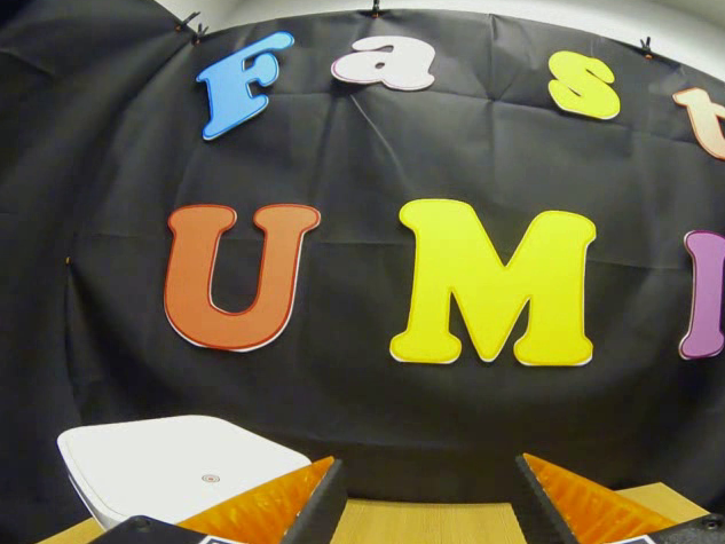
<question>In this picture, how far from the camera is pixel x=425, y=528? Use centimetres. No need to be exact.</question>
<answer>Maybe 49 centimetres.</answer>
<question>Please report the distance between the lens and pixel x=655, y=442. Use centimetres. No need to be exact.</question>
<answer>48 centimetres, roughly.</answer>
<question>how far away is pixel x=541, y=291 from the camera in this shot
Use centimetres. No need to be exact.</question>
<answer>The camera is 55 centimetres from pixel x=541, y=291.</answer>
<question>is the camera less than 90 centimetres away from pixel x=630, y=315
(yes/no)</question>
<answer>Yes</answer>
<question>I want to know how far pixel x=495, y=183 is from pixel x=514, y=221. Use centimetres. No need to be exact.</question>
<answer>Somewhere around 9 centimetres.</answer>
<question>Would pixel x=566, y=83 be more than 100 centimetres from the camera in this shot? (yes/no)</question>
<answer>No</answer>
